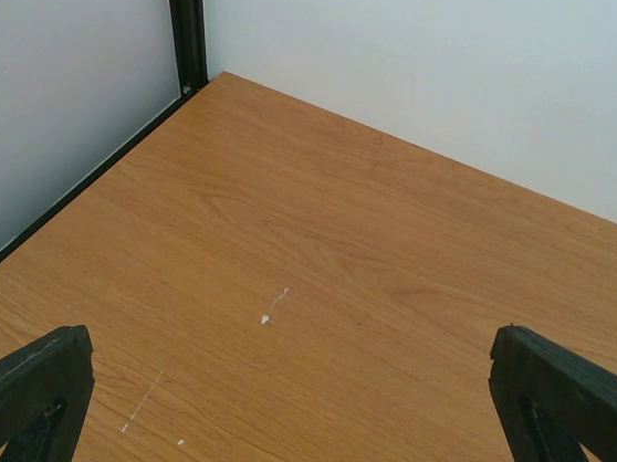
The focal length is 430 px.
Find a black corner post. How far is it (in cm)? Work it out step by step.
Position in the image: (186, 11)
Edges: (171, 15), (202, 12)
Apparent size = √((202 − 171)² + (15 − 12)²) = 31 px
Actual size ≈ 3.7 cm
Distance from the camera = focal length × actual size / apparent size = 430 × 3.7 / 31 = 51.3 cm
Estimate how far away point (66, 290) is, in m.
0.36
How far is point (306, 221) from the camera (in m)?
0.43
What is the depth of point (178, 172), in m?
0.45
